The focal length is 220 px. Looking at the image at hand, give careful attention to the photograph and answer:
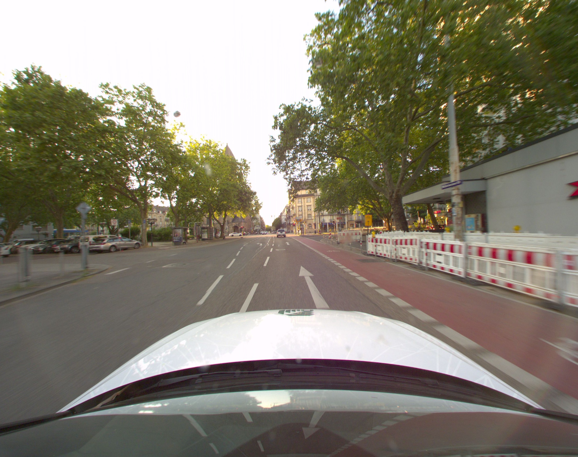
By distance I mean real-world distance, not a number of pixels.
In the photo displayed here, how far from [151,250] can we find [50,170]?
9.25m

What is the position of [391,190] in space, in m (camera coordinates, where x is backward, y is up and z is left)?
(-17.14, 2.84, -7.81)

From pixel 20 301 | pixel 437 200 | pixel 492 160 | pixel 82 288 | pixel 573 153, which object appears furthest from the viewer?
pixel 437 200

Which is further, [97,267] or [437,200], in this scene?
[437,200]

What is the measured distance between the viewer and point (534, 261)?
4302 millimetres

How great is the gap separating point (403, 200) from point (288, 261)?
983 centimetres

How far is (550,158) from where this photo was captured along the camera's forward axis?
25.2ft

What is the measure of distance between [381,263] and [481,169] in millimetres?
7278

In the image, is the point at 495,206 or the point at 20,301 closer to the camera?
the point at 20,301

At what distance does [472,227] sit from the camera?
11.2 meters

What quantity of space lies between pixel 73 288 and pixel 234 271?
4504 millimetres

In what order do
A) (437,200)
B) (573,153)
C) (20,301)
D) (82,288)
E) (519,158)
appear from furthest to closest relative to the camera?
(437,200) > (519,158) > (573,153) > (82,288) > (20,301)

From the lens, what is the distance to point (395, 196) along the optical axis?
16860 mm

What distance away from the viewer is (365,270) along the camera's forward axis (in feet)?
25.5

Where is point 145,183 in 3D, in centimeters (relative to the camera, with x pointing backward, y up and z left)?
(-2686, 532, 1832)

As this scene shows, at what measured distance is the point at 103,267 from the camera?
393 inches

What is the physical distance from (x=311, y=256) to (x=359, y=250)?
15.4 ft

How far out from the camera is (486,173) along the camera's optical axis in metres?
10.4

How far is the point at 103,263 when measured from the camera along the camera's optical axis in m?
12.0

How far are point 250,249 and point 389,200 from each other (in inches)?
467

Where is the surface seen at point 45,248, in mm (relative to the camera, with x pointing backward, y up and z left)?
(-24485, -2367, 28001)

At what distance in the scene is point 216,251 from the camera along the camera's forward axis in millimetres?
15953

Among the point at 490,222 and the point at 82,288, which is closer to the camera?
the point at 82,288
